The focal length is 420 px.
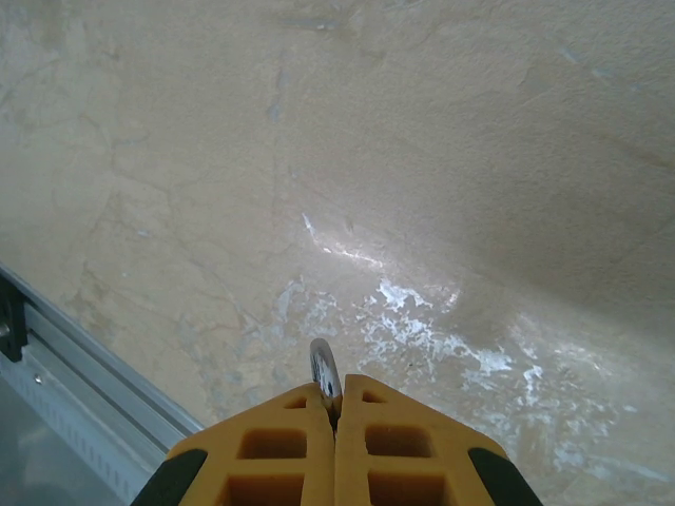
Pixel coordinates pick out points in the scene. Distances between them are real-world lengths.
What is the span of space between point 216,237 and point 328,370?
121mm

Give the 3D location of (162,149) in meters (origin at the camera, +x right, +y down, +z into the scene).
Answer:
(-0.081, -0.048, 0.196)

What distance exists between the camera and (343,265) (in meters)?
0.157

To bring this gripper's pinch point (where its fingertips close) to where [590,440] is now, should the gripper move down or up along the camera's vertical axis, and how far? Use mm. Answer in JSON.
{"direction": "down", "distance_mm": 23}

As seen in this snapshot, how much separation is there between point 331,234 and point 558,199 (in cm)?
7.6

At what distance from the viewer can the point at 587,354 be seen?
0.119m

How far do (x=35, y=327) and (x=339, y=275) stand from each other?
1.003 ft

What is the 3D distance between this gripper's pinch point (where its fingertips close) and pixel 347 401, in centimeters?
1.4

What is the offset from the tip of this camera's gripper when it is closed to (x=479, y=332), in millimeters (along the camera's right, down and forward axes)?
(46, -7, 41)

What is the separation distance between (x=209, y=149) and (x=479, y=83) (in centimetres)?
11.4

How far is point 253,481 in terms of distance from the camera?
0.198ft

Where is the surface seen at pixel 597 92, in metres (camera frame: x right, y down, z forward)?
(0.066, -0.040, 0.103)

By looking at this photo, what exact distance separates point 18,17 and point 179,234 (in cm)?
16.4

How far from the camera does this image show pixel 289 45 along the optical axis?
0.146m

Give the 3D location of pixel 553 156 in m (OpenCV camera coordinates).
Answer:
(0.059, -0.025, 0.112)

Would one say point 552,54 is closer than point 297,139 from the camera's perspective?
Yes

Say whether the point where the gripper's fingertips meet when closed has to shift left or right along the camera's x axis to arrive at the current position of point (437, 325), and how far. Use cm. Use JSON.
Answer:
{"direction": "right", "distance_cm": 3.4}

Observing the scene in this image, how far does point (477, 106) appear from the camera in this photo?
0.119 m

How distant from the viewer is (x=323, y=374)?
0.086 metres

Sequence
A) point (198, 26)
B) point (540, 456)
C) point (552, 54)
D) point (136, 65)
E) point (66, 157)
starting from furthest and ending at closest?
1. point (66, 157)
2. point (136, 65)
3. point (198, 26)
4. point (540, 456)
5. point (552, 54)

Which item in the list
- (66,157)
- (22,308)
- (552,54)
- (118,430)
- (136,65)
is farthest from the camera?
(22,308)

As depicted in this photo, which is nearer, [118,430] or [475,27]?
[475,27]

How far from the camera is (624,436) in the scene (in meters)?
0.119

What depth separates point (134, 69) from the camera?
0.193 meters

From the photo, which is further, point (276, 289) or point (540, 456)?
point (276, 289)

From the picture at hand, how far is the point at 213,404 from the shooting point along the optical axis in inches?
8.84

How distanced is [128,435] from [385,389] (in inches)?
10.85
